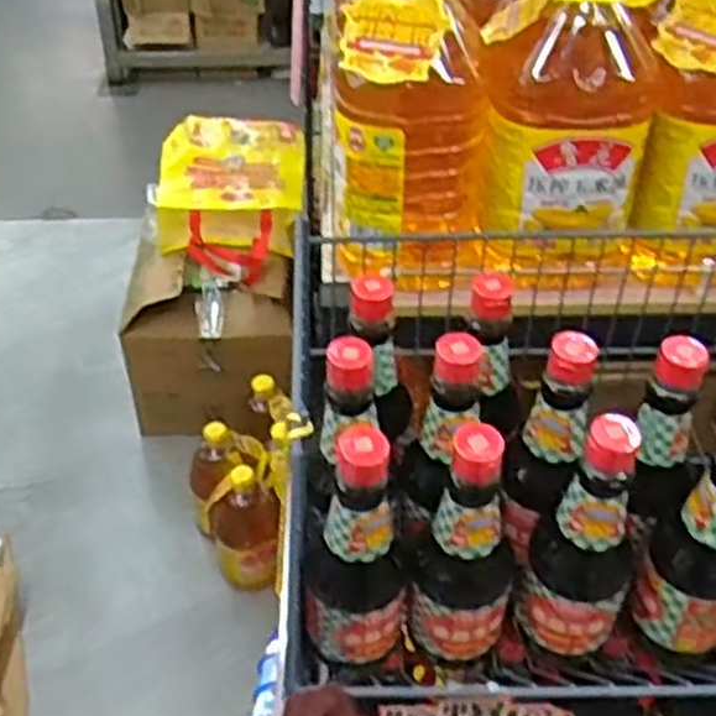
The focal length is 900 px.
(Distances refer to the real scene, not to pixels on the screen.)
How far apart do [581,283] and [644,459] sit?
8.53 inches

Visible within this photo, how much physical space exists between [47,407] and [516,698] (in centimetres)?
153.8

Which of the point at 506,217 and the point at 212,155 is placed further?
the point at 212,155

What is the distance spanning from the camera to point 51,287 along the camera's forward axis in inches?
89.74

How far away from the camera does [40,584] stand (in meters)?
1.663

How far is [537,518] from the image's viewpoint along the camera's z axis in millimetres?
809

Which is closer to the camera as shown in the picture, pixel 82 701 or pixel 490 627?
pixel 490 627

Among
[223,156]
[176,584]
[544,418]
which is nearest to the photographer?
[544,418]

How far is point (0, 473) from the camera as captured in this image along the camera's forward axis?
185.8 centimetres

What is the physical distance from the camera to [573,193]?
0.864 metres

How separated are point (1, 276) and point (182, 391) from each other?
792 mm

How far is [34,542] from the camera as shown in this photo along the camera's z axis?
174.3 cm

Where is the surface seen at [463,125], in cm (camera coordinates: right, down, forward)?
(9.7, -21.6, 83.1)

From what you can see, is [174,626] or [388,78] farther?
[174,626]

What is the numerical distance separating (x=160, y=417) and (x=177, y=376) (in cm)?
11.8

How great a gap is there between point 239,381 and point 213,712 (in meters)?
0.615

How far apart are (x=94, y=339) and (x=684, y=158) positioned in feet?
5.148

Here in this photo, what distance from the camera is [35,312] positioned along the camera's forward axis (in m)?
2.199

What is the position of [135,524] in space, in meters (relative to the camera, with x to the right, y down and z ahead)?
(-0.434, 0.325, 1.764)

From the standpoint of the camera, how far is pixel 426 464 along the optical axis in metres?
0.801

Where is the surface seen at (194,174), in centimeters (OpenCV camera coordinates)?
(-33.2, -37.3, 182.8)

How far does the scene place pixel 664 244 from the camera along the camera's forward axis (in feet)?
2.937

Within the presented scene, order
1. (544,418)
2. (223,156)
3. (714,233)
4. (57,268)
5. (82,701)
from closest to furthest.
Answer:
(544,418)
(714,233)
(82,701)
(223,156)
(57,268)
